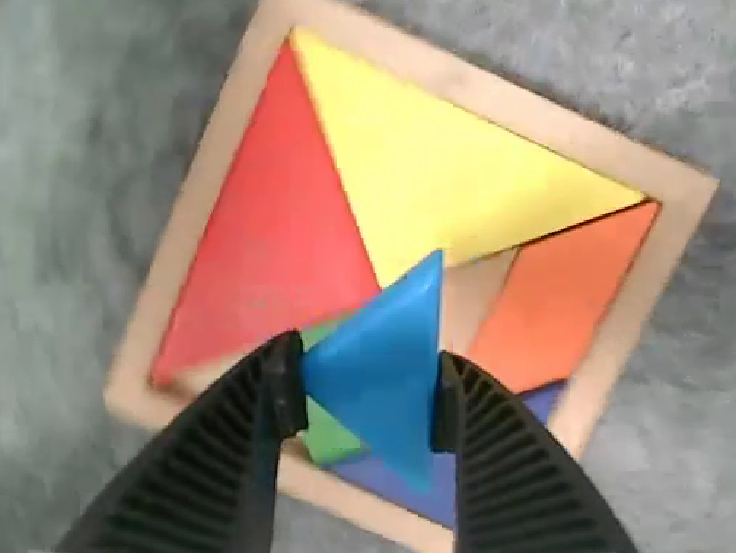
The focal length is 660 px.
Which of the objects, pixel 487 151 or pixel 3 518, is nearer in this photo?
pixel 487 151

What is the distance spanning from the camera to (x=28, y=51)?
185 mm

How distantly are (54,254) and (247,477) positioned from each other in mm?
127

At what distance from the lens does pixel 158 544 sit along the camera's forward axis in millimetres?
82

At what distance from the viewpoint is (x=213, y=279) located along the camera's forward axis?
17.9cm

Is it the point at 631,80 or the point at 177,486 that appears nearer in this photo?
the point at 177,486

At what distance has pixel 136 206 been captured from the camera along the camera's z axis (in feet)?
0.616

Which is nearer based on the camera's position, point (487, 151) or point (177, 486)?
point (177, 486)

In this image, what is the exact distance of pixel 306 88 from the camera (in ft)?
0.553

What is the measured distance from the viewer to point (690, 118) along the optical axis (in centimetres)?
16.4

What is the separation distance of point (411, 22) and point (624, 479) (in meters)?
0.136

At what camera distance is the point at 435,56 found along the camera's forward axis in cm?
16.2

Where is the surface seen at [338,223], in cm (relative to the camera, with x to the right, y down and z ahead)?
(-0.8, -1.4, 17.2)

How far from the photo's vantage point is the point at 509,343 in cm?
17.0

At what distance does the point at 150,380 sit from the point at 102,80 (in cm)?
8.3

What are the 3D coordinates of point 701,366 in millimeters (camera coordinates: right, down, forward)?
(89, 24, 173)

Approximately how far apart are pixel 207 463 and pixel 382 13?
4.89 inches

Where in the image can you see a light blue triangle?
[385, 364]

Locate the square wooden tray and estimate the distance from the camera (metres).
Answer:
(500, 102), 0.161 metres
